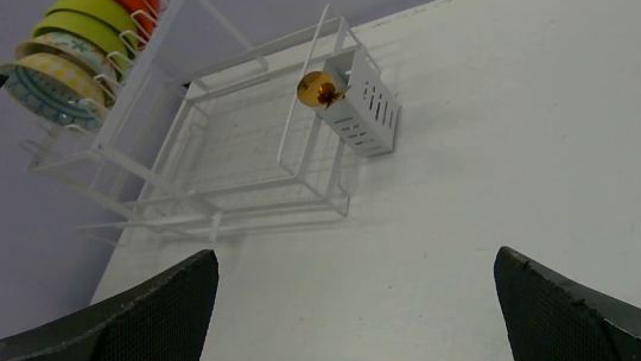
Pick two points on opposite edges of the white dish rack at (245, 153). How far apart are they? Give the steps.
Actual size ≈ 36.3 cm
Edge pixels: (177, 235), (222, 15)
Size in pixels = √((222 − 177)² + (235 − 15)²) = 225 px
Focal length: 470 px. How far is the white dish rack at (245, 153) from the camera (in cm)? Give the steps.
Distance = focal length × actual size / size in pixels = 470 × 36.3 / 225 = 75.8 cm
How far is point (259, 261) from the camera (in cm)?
65.4
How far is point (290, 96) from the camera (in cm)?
81.8
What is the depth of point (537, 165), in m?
0.503
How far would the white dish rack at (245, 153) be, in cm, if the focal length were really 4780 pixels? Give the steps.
Distance = focal length × actual size / size in pixels = 4780 × 36.3 / 225 = 771.2 cm
